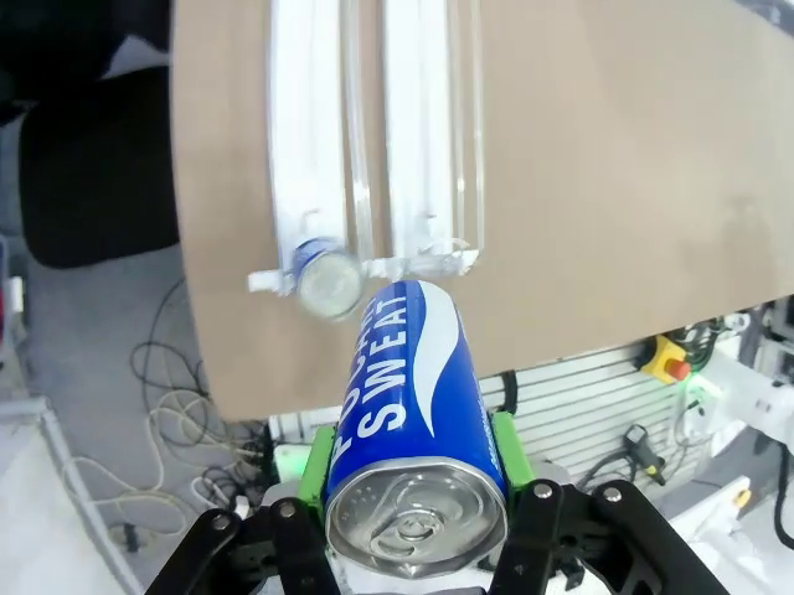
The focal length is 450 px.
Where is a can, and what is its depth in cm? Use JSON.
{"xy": [329, 278], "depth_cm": 32.1}
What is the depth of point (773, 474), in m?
2.842
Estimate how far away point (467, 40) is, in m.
0.426
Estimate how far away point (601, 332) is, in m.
0.591
